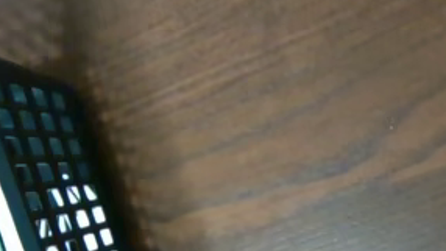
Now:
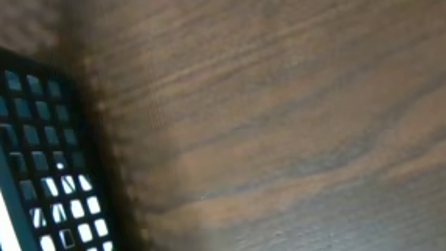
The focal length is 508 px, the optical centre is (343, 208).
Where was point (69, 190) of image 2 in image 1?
[74, 201]
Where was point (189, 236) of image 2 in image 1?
[194, 243]
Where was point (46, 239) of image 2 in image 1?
[52, 249]
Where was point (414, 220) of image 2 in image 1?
[416, 225]
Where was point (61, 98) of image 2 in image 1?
[65, 110]
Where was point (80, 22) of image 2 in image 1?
[83, 34]
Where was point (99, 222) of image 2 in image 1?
[104, 231]
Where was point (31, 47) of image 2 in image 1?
[35, 60]
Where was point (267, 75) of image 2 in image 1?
[268, 83]
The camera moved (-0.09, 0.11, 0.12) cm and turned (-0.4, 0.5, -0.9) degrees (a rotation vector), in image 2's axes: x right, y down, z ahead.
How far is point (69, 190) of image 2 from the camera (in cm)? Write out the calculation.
In image 1: (74, 201)
Lens distortion: small
Without the rotation = (74, 201) rotated by (0.4, -0.5, 0.9) degrees = (68, 193)
Disparity in y = 193 - 190 = 3 px, too small to triangulate
Depth ≈ 24.0 cm
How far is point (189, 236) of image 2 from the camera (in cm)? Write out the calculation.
In image 1: (194, 243)
Lens distortion: small
Without the rotation = (194, 243) rotated by (0.4, -0.5, 0.9) degrees = (189, 237)
Disparity in y = 237 - 236 = 1 px, too small to triangulate
Depth ≈ 27.9 cm
